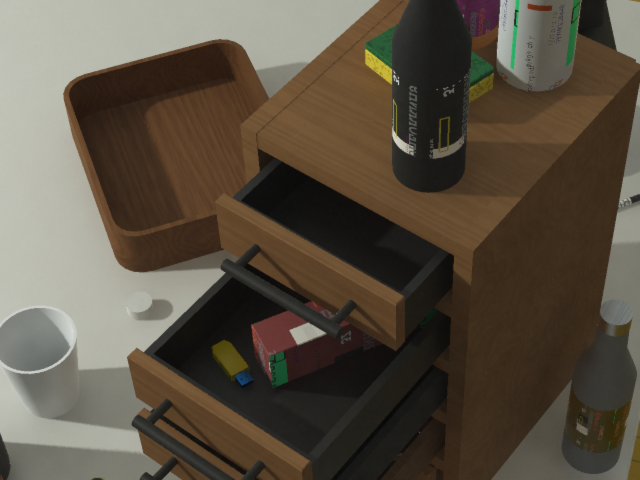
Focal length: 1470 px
How far apart are the plug located at 232,363 and the point at 293,377 in real space, point to point, in meters? -> 0.05 meters
What's the straight distance from the point at 479,134 over to the bottle located at 601,394, in meters? -> 0.32 meters
Measure how much further back the point at 570,428 is relative to the plug located at 232,363. In meters, please. -> 0.20 meters
